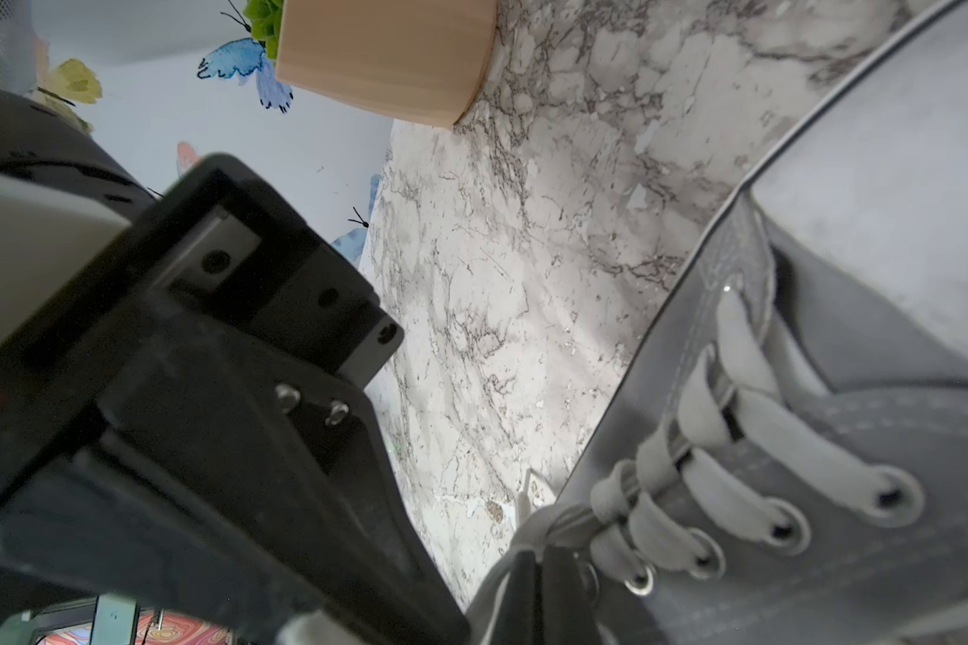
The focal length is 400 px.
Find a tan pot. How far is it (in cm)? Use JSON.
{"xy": [393, 54], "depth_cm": 25.5}
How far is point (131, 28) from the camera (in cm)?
41.8
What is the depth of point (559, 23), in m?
0.22
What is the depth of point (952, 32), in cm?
6.3
